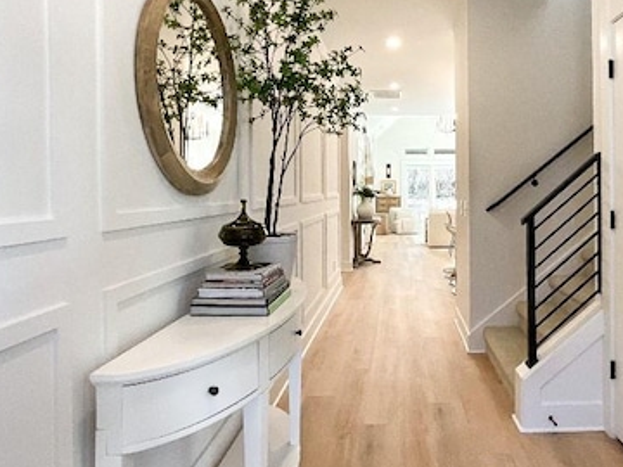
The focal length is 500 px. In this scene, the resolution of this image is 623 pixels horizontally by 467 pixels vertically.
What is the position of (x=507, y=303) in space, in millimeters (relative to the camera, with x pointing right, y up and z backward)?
(1481, -516, -3666)

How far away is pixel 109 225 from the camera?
1.39m

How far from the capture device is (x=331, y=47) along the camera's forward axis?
4.98m

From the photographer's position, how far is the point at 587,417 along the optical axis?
2415 millimetres

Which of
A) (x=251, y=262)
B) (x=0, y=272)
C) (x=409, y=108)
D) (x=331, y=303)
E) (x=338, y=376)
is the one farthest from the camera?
(x=409, y=108)

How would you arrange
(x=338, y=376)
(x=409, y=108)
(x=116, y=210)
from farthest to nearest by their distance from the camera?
(x=409, y=108)
(x=338, y=376)
(x=116, y=210)

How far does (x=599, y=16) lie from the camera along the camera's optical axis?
88.1 inches

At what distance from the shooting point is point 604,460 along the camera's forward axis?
2169 mm

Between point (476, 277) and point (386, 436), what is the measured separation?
1.55 m

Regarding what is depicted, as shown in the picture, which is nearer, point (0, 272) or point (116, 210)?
point (0, 272)

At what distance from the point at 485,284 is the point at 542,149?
3.64 feet

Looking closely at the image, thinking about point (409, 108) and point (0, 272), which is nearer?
point (0, 272)

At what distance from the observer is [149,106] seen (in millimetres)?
1524

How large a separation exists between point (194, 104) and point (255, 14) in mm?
528

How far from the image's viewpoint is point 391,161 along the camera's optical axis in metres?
13.5

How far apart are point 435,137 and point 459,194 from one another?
31.5 feet

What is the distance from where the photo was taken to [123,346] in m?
1.49

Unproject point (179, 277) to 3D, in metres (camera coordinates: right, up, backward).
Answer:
(-0.42, -0.13, -1.80)

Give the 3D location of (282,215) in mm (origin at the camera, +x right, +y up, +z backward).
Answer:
(-160, 135, -3326)

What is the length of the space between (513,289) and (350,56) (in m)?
3.13

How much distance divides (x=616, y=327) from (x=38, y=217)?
7.57 feet

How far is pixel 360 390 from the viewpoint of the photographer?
3.14 meters

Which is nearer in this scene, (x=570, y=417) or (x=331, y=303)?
(x=570, y=417)
